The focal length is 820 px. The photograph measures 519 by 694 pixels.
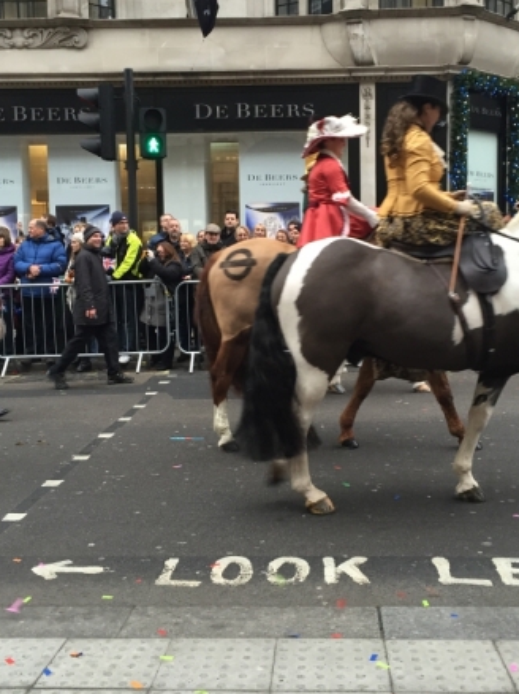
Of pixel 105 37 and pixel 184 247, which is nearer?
pixel 184 247

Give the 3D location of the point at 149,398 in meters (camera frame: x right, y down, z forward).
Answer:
(-1.24, 0.58, 9.34)

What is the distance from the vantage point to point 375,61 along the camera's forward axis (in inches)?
682

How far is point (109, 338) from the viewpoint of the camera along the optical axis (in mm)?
10493

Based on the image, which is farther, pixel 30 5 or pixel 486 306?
pixel 30 5

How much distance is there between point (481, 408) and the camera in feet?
16.9

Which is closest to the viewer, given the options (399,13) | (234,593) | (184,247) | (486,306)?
(234,593)

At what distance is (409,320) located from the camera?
15.7ft

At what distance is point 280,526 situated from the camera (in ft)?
16.0

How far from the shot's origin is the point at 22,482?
6061mm

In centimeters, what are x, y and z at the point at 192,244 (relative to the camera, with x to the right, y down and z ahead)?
(-98, -149, 1195)

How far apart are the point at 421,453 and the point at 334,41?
517 inches

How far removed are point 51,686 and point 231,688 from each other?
0.66 meters

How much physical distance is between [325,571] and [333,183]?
10.0ft

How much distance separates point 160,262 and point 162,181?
7643mm

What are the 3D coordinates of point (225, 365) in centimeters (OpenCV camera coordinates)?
(-27, 14, 660)

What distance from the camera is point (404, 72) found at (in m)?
17.3

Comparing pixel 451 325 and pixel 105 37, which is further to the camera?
pixel 105 37

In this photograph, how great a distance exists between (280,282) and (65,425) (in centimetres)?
387

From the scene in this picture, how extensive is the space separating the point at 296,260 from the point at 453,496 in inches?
74.0

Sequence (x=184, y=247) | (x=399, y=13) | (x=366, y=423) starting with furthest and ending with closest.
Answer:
(x=399, y=13) > (x=184, y=247) > (x=366, y=423)

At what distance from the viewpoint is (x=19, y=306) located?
1148cm

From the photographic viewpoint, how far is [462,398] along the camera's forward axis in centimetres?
886
